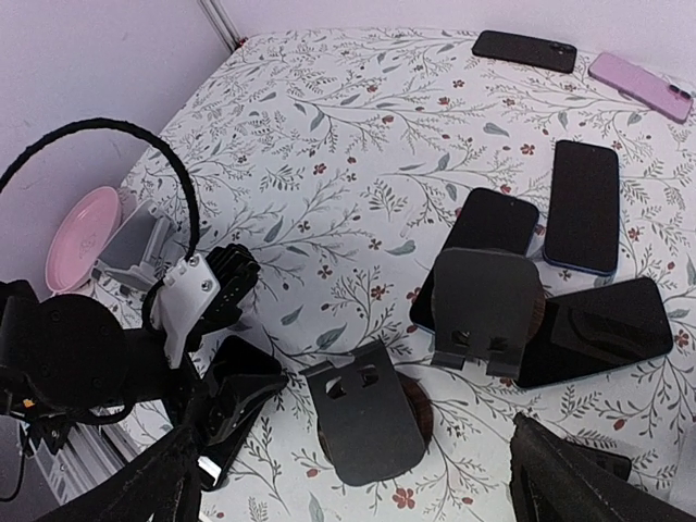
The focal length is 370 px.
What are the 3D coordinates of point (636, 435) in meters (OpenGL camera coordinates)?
(0.220, -0.136, -0.202)

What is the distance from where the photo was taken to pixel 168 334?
0.237 m

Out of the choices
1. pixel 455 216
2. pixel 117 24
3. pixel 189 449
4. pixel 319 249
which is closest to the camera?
pixel 189 449

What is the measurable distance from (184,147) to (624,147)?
24.46 inches

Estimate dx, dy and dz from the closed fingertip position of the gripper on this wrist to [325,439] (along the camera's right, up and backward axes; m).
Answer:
(-0.019, -0.082, -0.158)

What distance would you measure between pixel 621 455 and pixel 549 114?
355 mm

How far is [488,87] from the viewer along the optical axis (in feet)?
1.342

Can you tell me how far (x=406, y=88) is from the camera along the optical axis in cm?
44.9

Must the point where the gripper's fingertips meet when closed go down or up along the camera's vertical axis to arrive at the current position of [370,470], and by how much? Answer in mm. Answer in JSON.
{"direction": "down", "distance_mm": 97}

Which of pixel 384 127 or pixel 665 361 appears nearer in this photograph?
pixel 665 361

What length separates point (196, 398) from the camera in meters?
0.228

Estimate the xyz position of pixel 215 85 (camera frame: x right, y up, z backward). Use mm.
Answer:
(-256, 331, -624)

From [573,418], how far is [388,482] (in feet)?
0.493

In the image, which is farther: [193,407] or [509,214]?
[509,214]

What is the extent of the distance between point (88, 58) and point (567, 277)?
78.6 centimetres

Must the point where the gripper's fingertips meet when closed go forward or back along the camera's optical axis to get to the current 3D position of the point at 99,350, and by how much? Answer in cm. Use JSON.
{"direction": "forward", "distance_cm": 5.7}

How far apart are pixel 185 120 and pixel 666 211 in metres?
0.721

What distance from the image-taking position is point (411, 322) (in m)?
0.306

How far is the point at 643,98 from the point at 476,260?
363 millimetres

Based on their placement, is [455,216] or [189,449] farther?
[455,216]

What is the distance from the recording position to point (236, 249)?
0.767ft

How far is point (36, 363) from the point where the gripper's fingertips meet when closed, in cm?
14.8

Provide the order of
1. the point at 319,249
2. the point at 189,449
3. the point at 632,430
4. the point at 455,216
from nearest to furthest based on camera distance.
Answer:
the point at 189,449, the point at 632,430, the point at 455,216, the point at 319,249

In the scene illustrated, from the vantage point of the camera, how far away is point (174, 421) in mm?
252

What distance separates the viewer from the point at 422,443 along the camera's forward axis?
0.765ft

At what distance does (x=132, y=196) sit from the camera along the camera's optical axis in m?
0.536

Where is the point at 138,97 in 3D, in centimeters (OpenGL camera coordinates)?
(-41.9, 32.0, -60.6)
